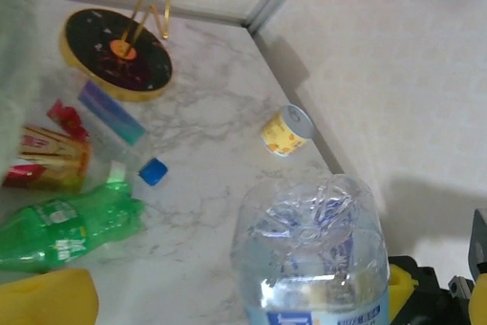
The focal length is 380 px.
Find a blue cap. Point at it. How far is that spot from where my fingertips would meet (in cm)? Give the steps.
Where the fingertips would meet: pixel (283, 290), depth ≈ 9.5 cm
Blue cap: pixel (154, 170), depth ≈ 44.7 cm
Ahead = object depth - fingertip depth = 44.7 - 9.5 = 35.2 cm
Right of the fingertips ≈ -15.1 cm
Down from the fingertips ≈ -3.4 cm
Distance = √(ahead² + right² + down²) = √(35.2² + (-15.1)² + (-3.4)²) = 38.5 cm
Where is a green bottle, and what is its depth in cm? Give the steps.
Pixel: (48, 233)
Edges: (46, 202), (66, 262)
Size in the image = √((66 - 46)² + (262 - 202)²) = 63 px
Physical size ≈ 5.7 cm
Depth = focal length × physical size / size in the image = 380 × 5.7 / 63 = 34.4 cm
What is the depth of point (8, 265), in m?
0.312
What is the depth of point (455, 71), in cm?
63.8
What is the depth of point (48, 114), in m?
0.426
